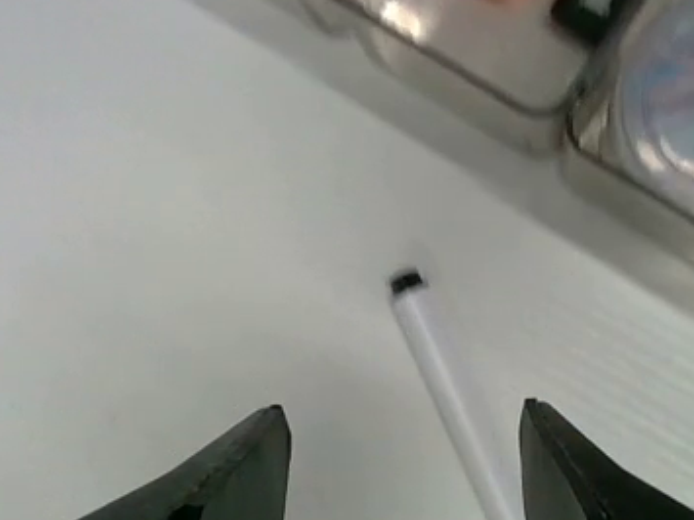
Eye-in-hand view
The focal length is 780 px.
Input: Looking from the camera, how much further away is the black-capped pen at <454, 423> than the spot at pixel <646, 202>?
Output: 5.7 centimetres
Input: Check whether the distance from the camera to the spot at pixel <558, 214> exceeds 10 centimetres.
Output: yes
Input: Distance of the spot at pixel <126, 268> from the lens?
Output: 27.4 centimetres
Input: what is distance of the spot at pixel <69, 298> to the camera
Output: 27.9 centimetres
